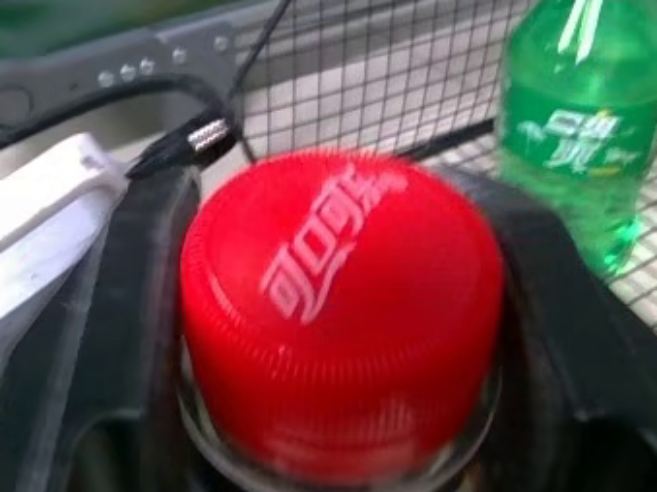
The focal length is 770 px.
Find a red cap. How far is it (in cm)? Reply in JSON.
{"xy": [344, 276], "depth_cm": 6.6}
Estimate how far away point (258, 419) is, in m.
0.065
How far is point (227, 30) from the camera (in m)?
0.391
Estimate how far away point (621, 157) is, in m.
0.275
